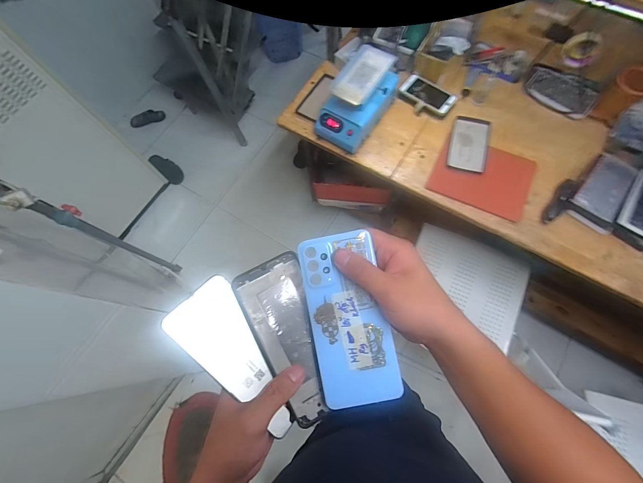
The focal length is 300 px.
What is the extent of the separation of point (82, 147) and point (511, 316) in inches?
67.09

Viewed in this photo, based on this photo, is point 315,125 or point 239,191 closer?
point 315,125

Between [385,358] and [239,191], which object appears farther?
[239,191]

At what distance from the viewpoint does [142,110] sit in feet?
5.691

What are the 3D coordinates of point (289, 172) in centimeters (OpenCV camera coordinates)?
(-17.2, -37.3, 162.7)

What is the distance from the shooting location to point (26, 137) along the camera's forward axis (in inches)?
40.20

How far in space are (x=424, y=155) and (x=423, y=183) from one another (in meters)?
0.084

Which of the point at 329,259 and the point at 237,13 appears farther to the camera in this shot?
the point at 237,13

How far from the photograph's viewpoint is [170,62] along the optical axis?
60.99 inches

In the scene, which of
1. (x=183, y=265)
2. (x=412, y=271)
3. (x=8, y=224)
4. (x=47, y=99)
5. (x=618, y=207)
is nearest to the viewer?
(x=412, y=271)

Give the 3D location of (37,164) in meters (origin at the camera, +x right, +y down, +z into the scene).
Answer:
(-1.038, -0.280, 1.094)

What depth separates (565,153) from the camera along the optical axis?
2.582ft

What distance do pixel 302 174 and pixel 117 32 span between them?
42.96 inches

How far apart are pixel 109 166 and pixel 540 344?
2.024 m

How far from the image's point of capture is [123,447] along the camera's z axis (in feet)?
4.023

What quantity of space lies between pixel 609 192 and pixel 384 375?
79.4cm

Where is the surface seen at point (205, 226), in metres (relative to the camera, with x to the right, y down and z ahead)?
(-0.621, -0.080, 1.603)

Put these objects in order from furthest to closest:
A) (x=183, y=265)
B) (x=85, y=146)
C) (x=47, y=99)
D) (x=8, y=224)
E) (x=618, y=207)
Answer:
(x=183, y=265) > (x=85, y=146) > (x=47, y=99) > (x=8, y=224) > (x=618, y=207)

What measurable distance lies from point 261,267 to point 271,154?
1.424m

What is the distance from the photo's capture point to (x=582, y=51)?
76.7 cm

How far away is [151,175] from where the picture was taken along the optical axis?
60.60 inches

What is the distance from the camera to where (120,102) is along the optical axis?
1.650 m

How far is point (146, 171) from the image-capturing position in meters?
1.508
